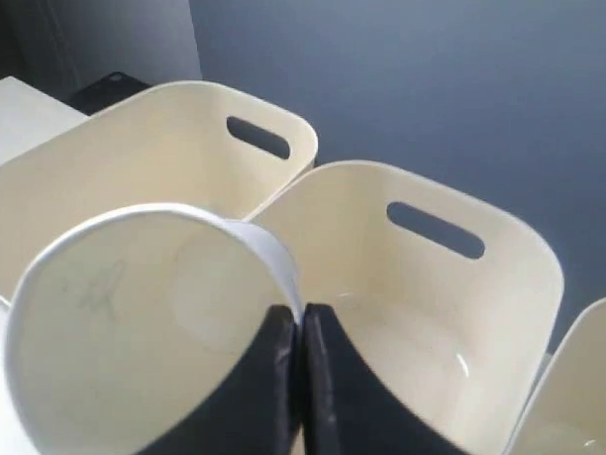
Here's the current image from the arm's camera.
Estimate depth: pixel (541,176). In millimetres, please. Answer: 596
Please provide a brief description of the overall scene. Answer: Several cream-coloured bins, at least two of which have slotted handles, stand side by side in front of a plain grey-blue background. In the foreground, the dark fingers of a gripper are at a white, round, cup-like object whose wide opening faces the camera.
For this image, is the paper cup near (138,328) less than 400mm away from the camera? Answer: yes
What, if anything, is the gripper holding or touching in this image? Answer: A white, round, cup-like object
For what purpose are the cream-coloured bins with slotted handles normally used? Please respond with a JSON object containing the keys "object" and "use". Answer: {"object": "cream-coloured bin", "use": "storing, sorting or carrying items"}
